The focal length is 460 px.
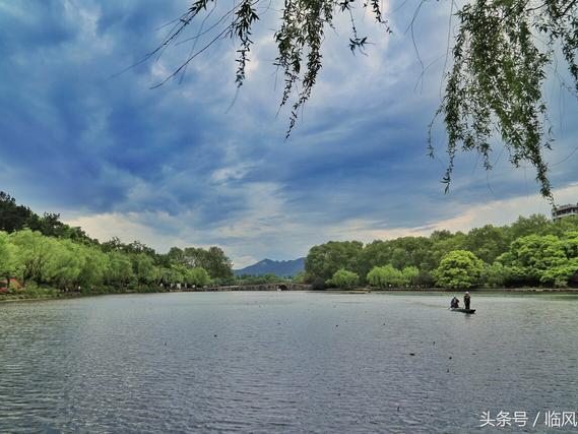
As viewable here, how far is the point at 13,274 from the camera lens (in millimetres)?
72188

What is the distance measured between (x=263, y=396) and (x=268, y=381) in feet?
6.59

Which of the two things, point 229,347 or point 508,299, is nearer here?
point 229,347

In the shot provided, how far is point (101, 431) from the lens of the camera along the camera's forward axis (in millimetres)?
11245

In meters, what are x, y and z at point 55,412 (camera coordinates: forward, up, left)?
(12.66, -5.38, 6.44)

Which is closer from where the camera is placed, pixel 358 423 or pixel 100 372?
pixel 358 423

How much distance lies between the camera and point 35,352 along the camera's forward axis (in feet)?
71.9

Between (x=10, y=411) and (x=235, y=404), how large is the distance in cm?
610

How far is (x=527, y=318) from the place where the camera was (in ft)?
126

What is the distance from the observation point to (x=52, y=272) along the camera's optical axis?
76.5 meters

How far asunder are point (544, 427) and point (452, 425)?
227 cm

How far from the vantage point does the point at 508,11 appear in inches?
166

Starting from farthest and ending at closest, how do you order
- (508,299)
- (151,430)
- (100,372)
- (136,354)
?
(508,299) → (136,354) → (100,372) → (151,430)

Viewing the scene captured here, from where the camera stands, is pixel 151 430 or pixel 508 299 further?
pixel 508 299

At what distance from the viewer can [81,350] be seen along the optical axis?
23.1 meters

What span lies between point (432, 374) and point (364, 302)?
2392 inches

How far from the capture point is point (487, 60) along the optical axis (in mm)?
4497

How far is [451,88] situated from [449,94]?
0.05m

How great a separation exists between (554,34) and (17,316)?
44.5 m

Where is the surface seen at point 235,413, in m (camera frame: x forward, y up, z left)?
(12.76, -5.46, 1.50)

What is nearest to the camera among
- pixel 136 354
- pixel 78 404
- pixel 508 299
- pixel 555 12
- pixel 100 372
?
pixel 555 12

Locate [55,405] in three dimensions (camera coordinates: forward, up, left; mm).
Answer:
(13328, -5456, 6779)

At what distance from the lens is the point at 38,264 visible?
2942 inches
